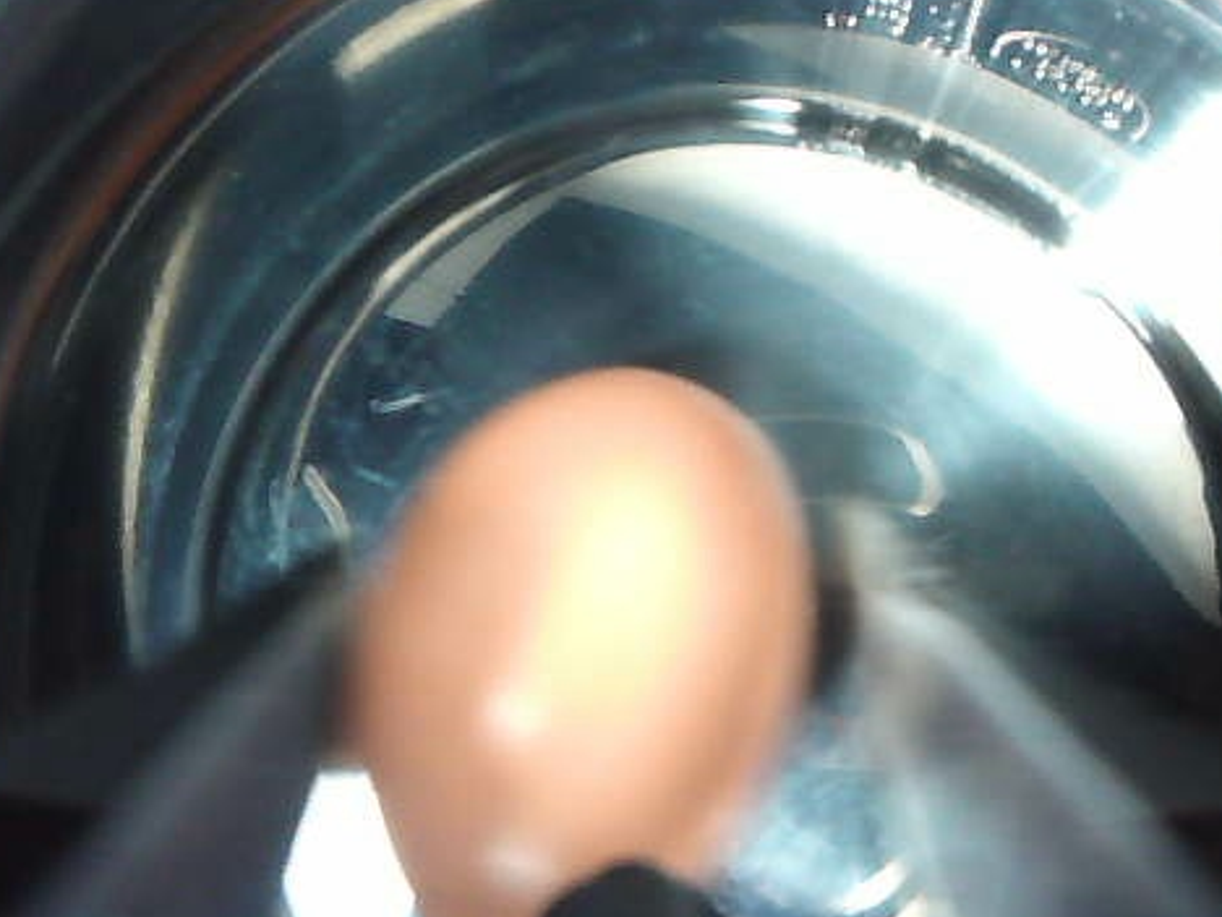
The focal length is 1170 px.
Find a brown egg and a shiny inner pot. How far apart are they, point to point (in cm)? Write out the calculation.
Brown egg: at (580, 604), depth ≈ 10.4 cm
Shiny inner pot: at (152, 105), depth ≈ 13.7 cm
Gap across the image ≈ 7.1 cm
Depth gap = 13.7 − 10.4 = 3.3 cm
Straight-line distance = √(gap across the image² + depth gap²) = √(7.1² + 3.3²) = 7.8 cm
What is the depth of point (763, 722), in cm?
10.8
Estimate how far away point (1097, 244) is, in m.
0.16
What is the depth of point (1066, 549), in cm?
16.1
